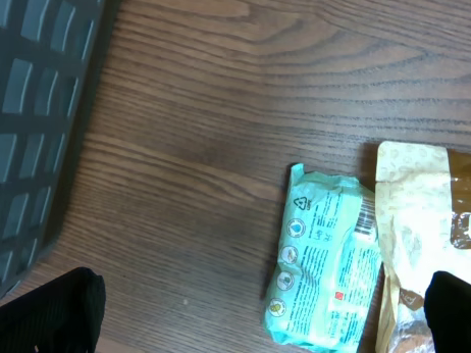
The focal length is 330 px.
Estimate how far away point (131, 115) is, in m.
0.25
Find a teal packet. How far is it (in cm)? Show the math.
Position in the image: (323, 285)
Edges: (278, 252), (377, 271)
Size in pixels = sqrt((377 - 278)^2 + (271 - 252)^2) = 101 px
True size: about 7.0 cm
Distance from the camera = focal length * true size / size in pixels = 330 * 7.0 / 101 = 22.9 cm
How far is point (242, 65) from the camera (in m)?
0.25
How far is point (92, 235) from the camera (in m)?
0.26
